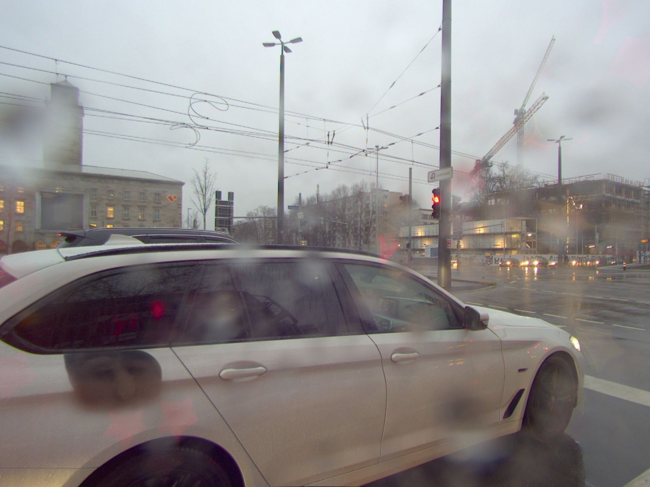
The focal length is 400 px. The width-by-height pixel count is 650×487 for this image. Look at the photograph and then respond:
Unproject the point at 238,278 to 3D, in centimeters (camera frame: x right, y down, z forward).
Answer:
(-47, 18, 214)

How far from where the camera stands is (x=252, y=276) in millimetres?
2190

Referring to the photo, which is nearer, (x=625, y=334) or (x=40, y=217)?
(x=625, y=334)

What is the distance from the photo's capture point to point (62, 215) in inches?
1830

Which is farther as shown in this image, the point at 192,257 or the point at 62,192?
the point at 62,192

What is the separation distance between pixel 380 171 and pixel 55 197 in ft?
149

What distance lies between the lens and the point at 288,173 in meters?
24.6

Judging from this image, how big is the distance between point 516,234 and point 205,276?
275ft

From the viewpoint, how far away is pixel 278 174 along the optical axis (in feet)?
83.0

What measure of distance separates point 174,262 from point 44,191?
178 feet

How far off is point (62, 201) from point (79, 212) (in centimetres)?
197

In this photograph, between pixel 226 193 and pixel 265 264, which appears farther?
pixel 226 193

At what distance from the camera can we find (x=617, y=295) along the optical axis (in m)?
12.2

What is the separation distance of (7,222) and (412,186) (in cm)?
2863

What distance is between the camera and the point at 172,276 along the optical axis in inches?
77.4

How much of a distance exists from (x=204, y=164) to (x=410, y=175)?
12.1 m

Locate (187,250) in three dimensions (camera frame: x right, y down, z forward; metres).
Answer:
(-0.69, 0.03, 2.01)

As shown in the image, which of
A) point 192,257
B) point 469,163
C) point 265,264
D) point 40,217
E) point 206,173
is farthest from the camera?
point 40,217

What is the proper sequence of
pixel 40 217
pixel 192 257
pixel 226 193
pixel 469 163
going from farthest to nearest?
1. pixel 40 217
2. pixel 226 193
3. pixel 469 163
4. pixel 192 257

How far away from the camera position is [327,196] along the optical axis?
23.4 m

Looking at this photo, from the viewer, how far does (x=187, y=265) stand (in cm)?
201

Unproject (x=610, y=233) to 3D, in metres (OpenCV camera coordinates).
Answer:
(38.70, -1.29, 54.48)

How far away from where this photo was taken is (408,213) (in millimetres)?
16320
